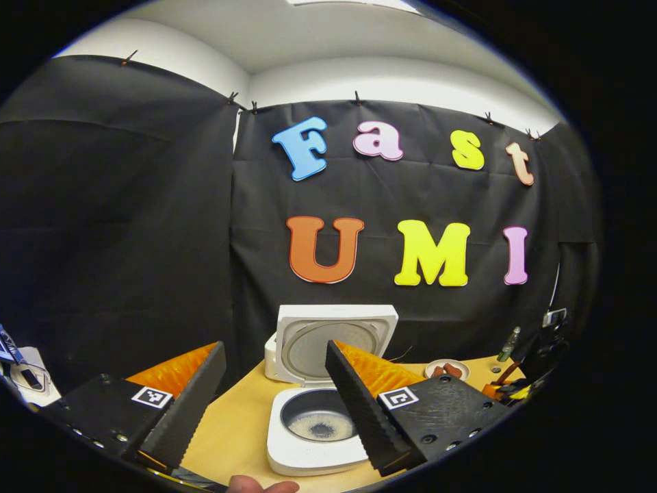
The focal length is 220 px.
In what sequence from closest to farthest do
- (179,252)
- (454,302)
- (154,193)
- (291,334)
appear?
(291,334)
(154,193)
(179,252)
(454,302)

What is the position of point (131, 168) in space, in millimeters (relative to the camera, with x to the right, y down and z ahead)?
(-596, -291, 432)

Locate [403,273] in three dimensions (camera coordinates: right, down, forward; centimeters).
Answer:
(30.2, 11.9, 82.9)

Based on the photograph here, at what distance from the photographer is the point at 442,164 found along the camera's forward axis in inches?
32.00

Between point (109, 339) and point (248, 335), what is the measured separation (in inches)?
24.69

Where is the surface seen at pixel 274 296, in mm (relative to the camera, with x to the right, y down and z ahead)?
(-221, 239, 878)

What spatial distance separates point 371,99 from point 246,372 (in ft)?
5.680

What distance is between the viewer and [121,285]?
1.398 feet

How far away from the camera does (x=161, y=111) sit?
46.9cm

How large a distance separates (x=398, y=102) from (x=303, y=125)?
526 mm

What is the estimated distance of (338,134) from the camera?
0.883 meters

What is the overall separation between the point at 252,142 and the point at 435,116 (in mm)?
937

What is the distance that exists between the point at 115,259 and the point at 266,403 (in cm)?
65.6

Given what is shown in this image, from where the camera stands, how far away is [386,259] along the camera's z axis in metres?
0.849

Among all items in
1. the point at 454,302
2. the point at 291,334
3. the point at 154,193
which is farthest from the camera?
the point at 454,302

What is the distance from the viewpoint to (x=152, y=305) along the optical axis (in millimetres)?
525

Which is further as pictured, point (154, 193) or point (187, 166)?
point (187, 166)

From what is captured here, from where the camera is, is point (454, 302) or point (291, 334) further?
point (454, 302)

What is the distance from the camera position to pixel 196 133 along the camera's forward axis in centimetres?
65.5

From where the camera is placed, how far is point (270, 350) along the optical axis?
559 millimetres

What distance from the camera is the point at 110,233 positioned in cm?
39.3

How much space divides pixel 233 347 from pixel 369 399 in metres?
1.021
